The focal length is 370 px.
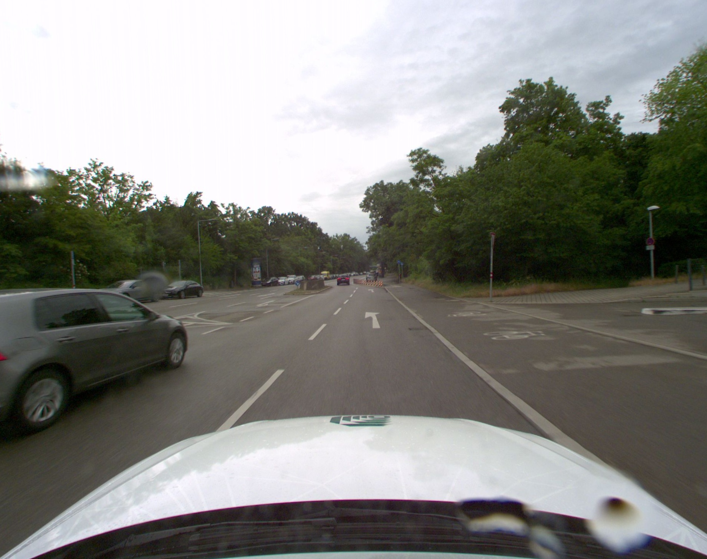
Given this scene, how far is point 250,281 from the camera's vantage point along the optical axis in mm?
59459

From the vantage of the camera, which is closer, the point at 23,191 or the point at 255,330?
the point at 255,330

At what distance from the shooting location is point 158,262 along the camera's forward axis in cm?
4017

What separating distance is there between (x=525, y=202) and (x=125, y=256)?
108 feet

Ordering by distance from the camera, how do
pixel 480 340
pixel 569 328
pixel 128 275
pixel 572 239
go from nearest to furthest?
pixel 480 340 → pixel 569 328 → pixel 572 239 → pixel 128 275

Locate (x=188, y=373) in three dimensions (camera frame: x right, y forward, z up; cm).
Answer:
(-272, 611, -153)

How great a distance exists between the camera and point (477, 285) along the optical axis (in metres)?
24.6

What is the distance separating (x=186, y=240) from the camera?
41.4 meters

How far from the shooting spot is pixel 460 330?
31.2ft

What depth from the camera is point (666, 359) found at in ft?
18.2

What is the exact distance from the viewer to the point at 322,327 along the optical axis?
11297mm

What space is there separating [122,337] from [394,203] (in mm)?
59536

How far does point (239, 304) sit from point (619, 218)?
28.6 meters

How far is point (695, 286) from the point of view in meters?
16.3

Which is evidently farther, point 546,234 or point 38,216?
point 38,216

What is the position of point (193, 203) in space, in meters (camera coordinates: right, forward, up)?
(-22.01, 50.72, 10.31)

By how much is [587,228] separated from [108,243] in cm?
3530

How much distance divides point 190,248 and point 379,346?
1568 inches

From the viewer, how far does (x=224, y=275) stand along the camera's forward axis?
5060 centimetres

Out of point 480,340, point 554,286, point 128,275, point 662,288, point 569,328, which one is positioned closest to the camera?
point 480,340

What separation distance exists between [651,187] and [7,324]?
2646 cm

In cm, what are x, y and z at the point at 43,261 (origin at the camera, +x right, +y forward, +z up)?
(-2037, 2426, 119)

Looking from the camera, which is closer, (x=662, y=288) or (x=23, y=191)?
(x=662, y=288)
